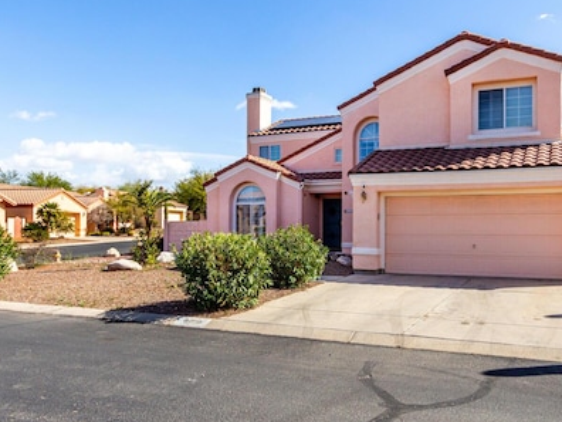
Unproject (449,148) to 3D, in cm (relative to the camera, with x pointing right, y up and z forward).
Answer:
(533, 198, 1536)

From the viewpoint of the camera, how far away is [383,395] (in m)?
5.16

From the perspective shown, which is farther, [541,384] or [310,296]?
[310,296]

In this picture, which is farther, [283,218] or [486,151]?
[283,218]

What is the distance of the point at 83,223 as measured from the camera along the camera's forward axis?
171 feet

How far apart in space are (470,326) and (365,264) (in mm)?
7062

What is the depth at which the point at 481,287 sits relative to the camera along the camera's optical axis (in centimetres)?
1177

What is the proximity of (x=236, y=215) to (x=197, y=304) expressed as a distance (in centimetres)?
1056

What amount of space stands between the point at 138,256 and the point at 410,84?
11.7 m

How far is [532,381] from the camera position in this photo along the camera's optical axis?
5431 mm

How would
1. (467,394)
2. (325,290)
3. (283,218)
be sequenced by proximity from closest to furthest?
(467,394) → (325,290) → (283,218)

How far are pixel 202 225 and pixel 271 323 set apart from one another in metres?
13.4

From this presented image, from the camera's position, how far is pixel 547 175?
12586mm

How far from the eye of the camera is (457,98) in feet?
49.7

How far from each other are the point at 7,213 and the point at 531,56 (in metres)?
45.5

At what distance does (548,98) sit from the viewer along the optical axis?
547 inches

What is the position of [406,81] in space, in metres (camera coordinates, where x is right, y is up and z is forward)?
(4.24, 4.34, 16.53)

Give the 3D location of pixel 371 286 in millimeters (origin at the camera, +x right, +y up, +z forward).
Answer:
(2305, -1919, 12489)

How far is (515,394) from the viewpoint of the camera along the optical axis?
504 centimetres

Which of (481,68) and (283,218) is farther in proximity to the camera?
(283,218)

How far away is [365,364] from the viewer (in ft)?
20.8

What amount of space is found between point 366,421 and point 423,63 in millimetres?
14150

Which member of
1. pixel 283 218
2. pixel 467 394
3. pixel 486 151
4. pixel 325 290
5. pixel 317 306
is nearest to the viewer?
pixel 467 394
